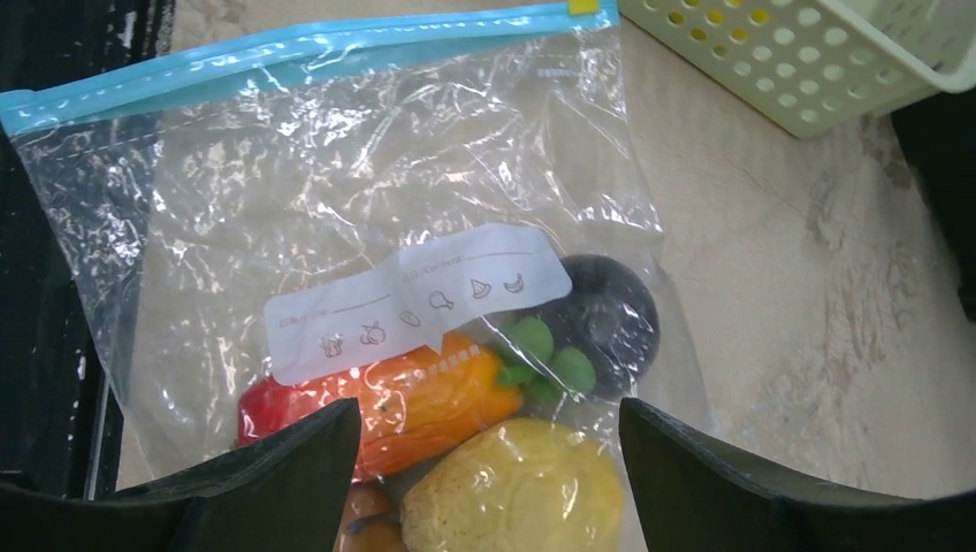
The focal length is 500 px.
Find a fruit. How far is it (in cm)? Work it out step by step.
Position in the image: (519, 493)
Endpoints: (417, 485), (619, 485)
Apparent size = 619 − 417 = 202 px
Physical size ≈ 7.9 cm
Depth = focal length × physical size / apparent size = 500 × 7.9 / 202 = 19.6 cm
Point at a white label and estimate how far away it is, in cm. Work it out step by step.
Position in the image: (482, 270)
Endpoints: (270, 356), (554, 251)
Apparent size = √((554 − 270)² + (356 − 251)²) = 303 px
Physical size ≈ 11.9 cm
Depth = focal length × physical size / apparent size = 500 × 11.9 / 303 = 19.6 cm
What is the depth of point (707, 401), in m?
0.266
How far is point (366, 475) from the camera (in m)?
0.189
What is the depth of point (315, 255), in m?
0.241
